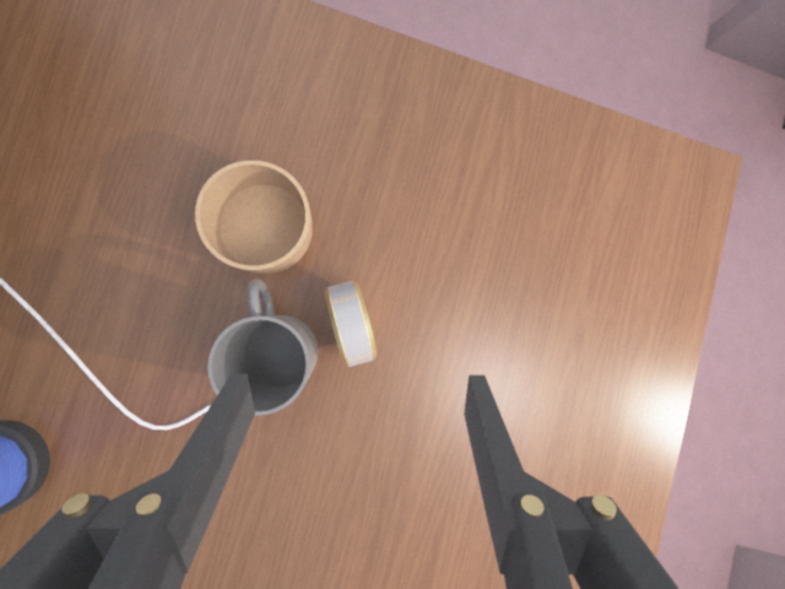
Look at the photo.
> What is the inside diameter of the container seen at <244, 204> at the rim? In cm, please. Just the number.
10
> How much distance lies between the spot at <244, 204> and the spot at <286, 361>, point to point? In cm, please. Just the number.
18
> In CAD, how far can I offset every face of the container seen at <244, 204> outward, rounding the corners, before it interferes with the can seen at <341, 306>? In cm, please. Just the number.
5
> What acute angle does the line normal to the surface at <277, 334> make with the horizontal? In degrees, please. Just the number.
90
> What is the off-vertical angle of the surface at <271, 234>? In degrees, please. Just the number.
90
